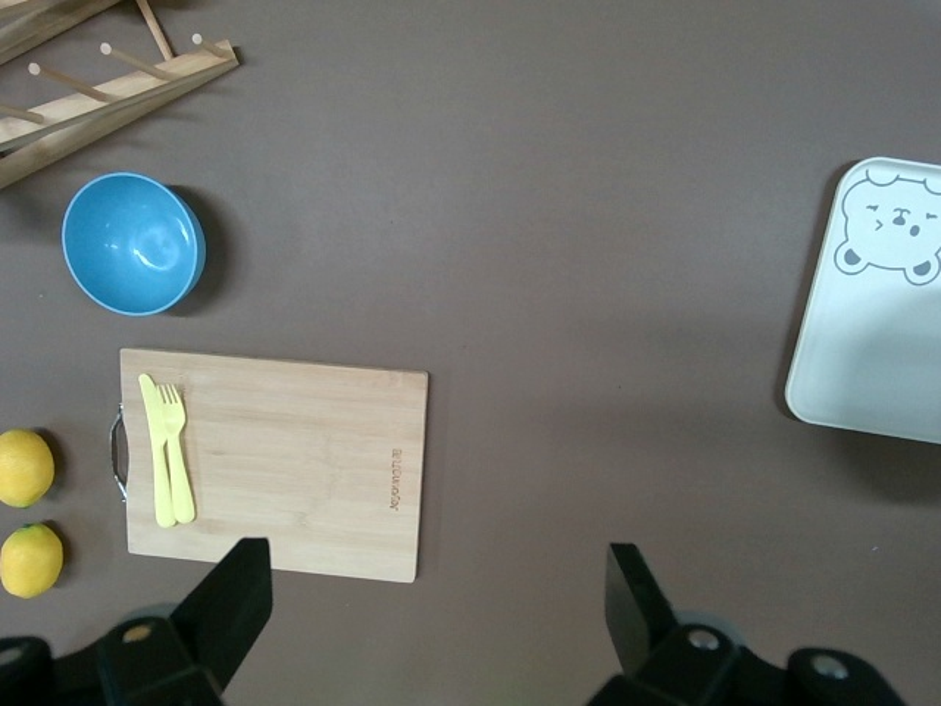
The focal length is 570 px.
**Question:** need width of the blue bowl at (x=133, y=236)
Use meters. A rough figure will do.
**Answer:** Approximately 0.13m.

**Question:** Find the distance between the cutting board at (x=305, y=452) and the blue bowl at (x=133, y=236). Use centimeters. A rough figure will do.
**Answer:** Approximately 28cm.

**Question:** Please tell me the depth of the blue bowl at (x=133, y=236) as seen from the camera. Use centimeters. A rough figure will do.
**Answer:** Approximately 57cm.

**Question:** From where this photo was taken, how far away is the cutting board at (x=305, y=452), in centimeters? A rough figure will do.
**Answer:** Approximately 61cm.

